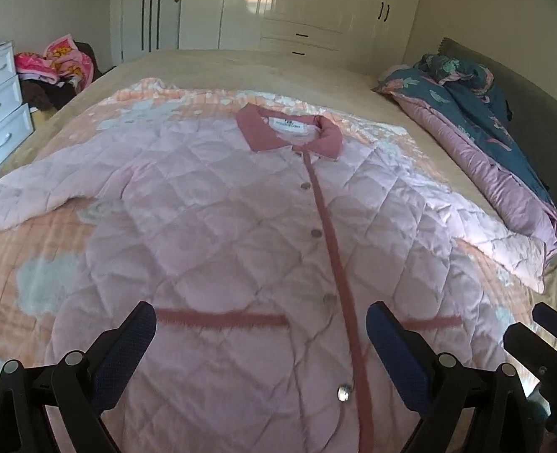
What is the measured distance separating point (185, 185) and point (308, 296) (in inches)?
8.86

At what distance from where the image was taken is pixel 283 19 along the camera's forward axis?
190.3 centimetres

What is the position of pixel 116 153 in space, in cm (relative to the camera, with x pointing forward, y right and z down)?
(35.1, -26.4, -12.4)

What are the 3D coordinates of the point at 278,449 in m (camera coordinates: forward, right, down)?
(0.149, 0.004, 0.178)

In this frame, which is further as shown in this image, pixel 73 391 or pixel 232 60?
pixel 232 60

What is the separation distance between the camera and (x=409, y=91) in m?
0.980

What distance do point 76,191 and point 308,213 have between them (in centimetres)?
33.5

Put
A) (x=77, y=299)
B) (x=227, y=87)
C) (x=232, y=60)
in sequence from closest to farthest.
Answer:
(x=77, y=299), (x=227, y=87), (x=232, y=60)

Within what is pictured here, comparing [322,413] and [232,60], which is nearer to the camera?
[322,413]

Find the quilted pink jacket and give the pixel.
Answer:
[226,236]

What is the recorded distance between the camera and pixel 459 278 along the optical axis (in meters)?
0.312

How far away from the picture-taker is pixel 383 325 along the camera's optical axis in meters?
0.094

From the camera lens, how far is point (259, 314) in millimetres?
234

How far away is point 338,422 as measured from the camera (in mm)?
175

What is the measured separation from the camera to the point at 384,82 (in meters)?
1.177

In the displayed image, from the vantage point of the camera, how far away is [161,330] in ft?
0.648

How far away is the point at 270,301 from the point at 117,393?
0.638 feet

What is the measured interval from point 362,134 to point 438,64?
95.2 centimetres
